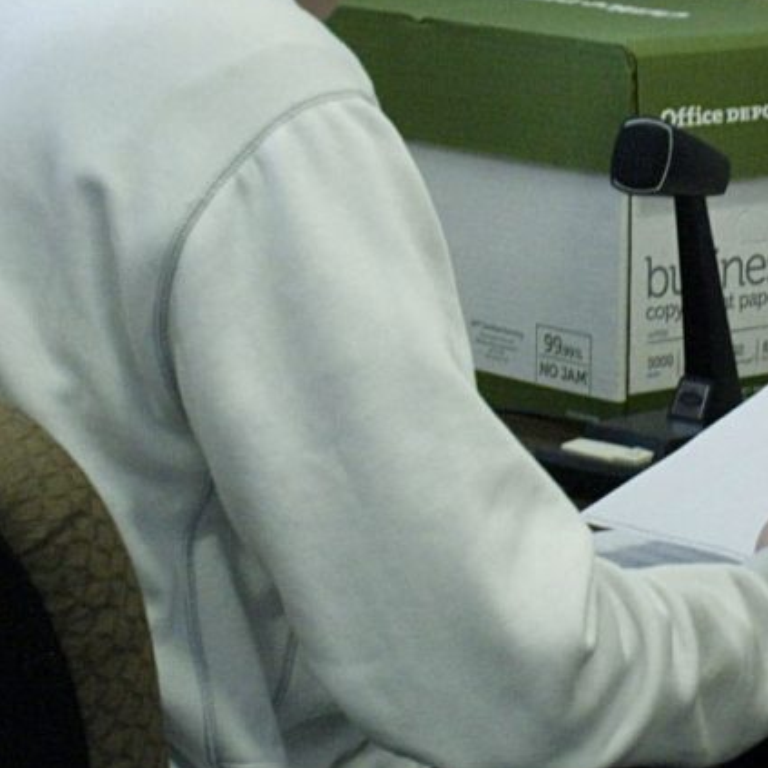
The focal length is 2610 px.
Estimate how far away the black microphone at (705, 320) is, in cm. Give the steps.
Edges: (655, 117), (713, 423)
Physical size across the view ≈ 19.9 cm
Apparent size = √((713 − 655)² + (423 − 117)²) = 311 px
Distance = focal length × physical size / apparent size = 2610 × 19.9 / 311 = 167.0 cm
